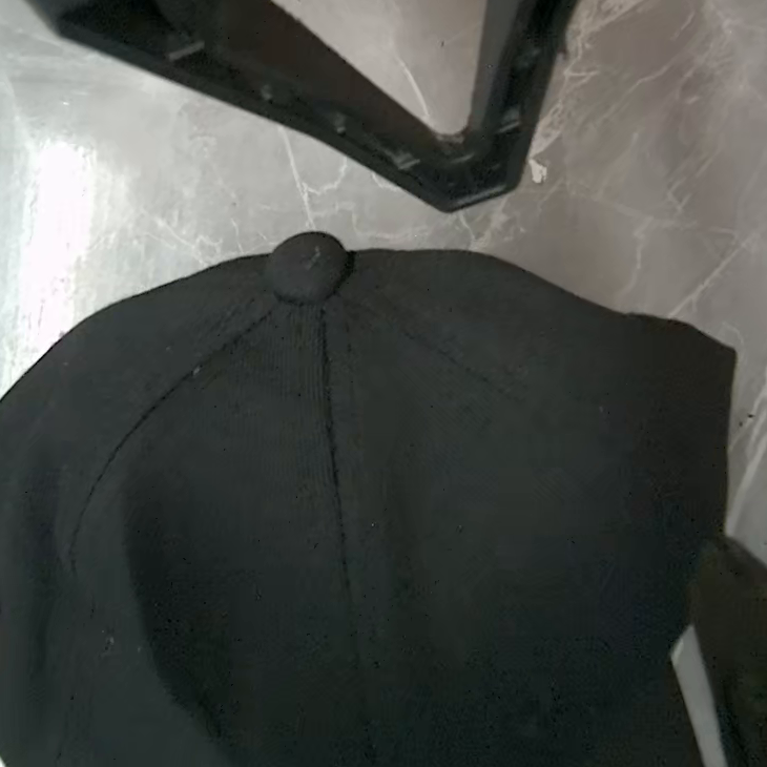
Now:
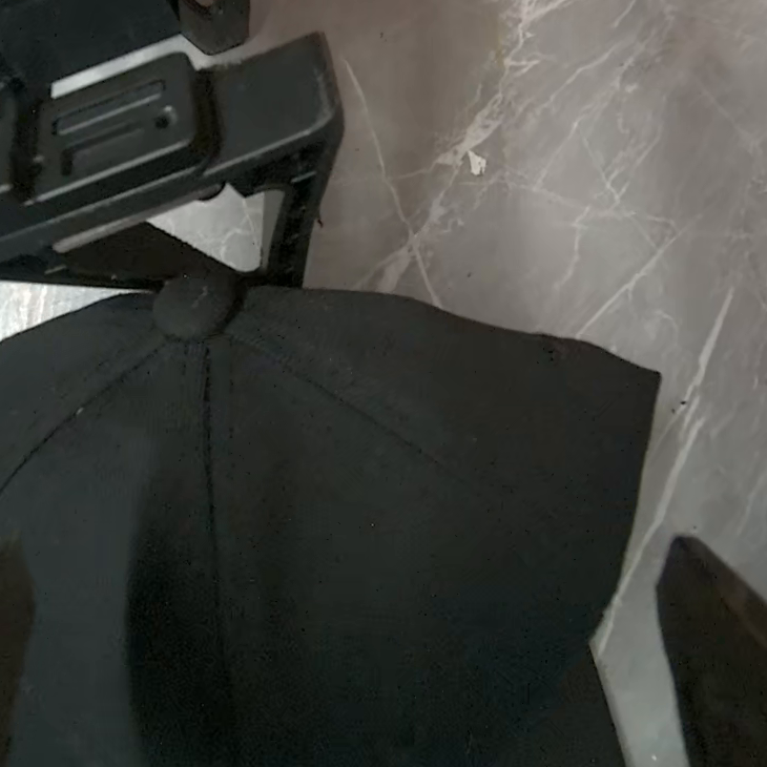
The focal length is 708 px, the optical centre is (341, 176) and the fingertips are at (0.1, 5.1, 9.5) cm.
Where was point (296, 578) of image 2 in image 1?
[422, 547]
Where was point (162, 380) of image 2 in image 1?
[278, 342]
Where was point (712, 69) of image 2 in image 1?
out of view
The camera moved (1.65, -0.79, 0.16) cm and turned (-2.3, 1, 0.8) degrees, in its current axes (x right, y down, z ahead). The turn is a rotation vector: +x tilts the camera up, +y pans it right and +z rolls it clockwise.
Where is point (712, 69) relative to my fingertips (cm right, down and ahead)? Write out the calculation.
In image 1: out of view, so can't triangulate
Depth ≈ 24.8 cm
Right of the camera ≈ 13.0 cm
Down from the camera ≈ -3.5 cm
From the fingertips = (right, down, depth) - fingertips = (13.0, -3.5, 24.8) - (0.1, 5.1, 9.5) = (12.9, -8.6, 15.3) cm
Between the fingers? no
